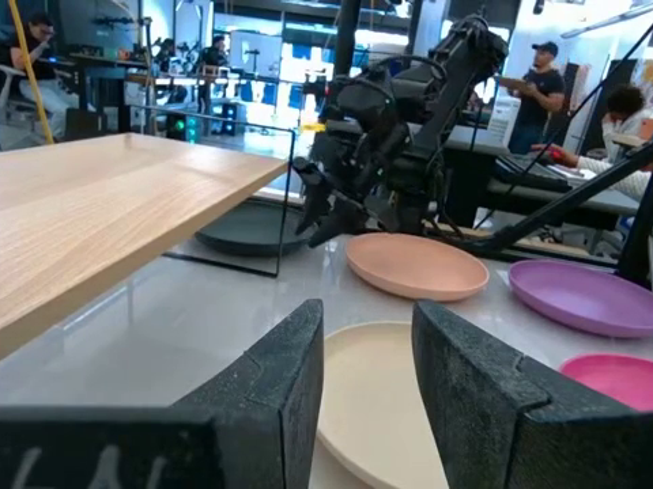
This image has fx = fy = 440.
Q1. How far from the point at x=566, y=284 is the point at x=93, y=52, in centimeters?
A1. My estimate is 405.9 centimeters.

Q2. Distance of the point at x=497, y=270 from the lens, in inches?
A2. It's about 26.8 inches away.

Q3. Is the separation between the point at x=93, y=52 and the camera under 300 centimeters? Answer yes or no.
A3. No.

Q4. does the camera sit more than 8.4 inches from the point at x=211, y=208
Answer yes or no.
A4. Yes.

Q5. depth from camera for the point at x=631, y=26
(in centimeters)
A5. Maybe 387.1 centimeters.

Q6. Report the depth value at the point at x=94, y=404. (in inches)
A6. It's roughly 12.8 inches from the lens.

